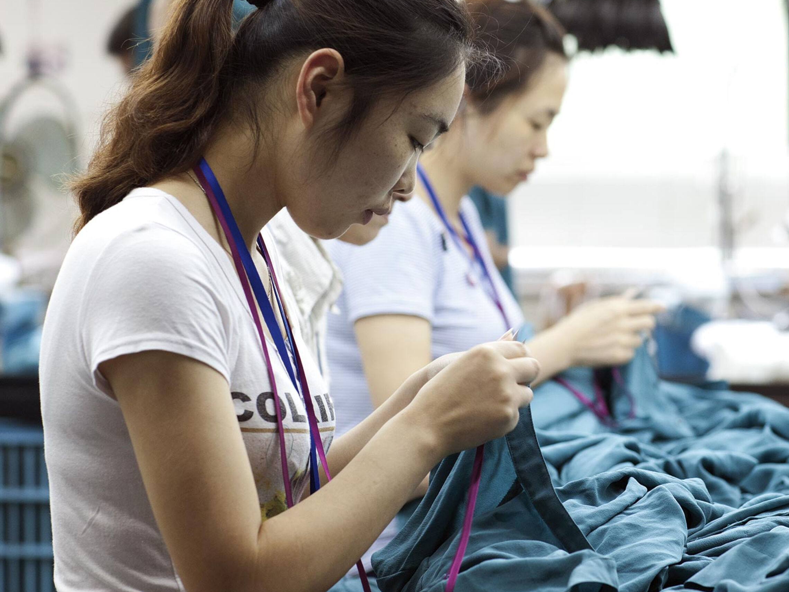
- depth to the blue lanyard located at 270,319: 1.22 metres
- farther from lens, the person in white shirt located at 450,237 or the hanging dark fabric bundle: the hanging dark fabric bundle
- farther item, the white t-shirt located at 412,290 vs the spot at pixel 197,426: the white t-shirt located at 412,290
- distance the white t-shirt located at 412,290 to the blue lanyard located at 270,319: 0.35 metres
